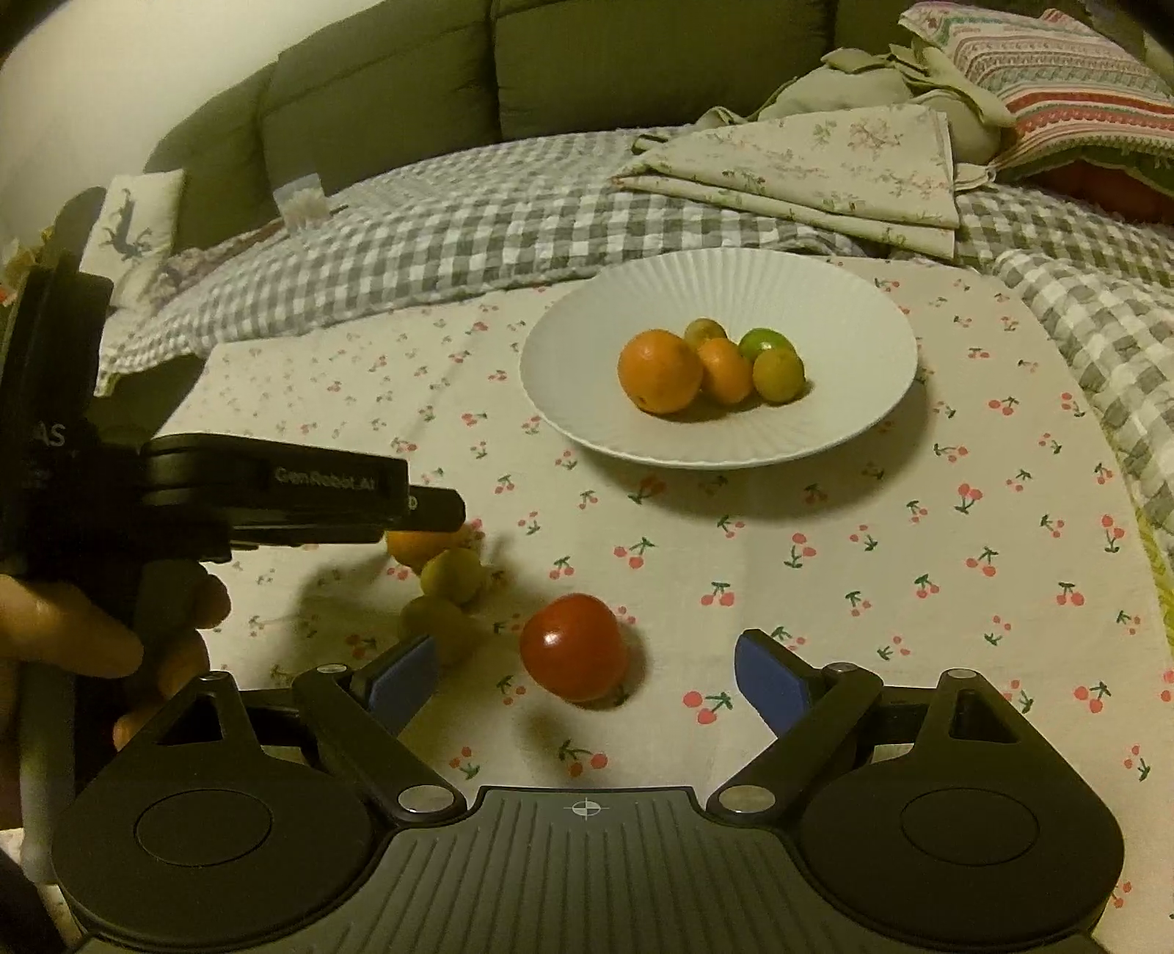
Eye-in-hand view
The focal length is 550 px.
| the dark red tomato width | 3.5 centimetres |
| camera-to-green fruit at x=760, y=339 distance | 27.7 centimetres |
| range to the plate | 26.6 centimetres |
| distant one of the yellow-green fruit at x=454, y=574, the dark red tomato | the yellow-green fruit |
